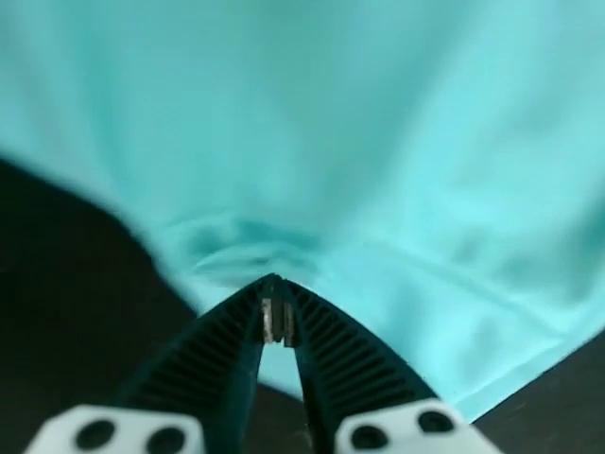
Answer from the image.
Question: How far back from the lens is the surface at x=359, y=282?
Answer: 0.16 meters

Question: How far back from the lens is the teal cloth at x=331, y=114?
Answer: 0.13 meters

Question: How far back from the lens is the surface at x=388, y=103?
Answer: 0.13 meters

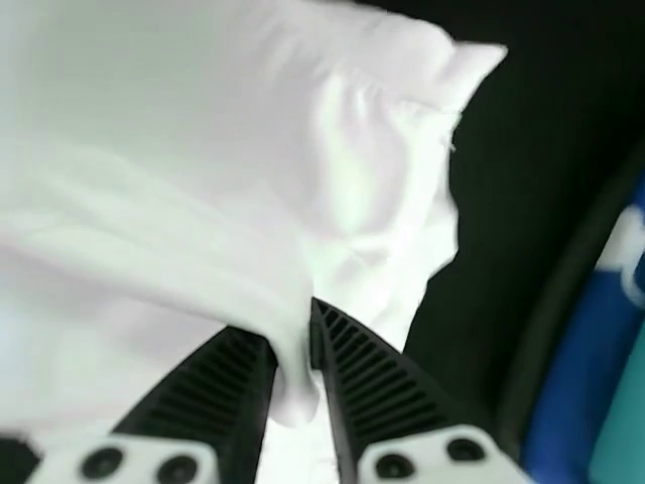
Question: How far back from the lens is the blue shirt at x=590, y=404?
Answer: 0.17 meters

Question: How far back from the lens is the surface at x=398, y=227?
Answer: 0.18 meters

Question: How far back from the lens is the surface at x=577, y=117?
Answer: 0.19 meters

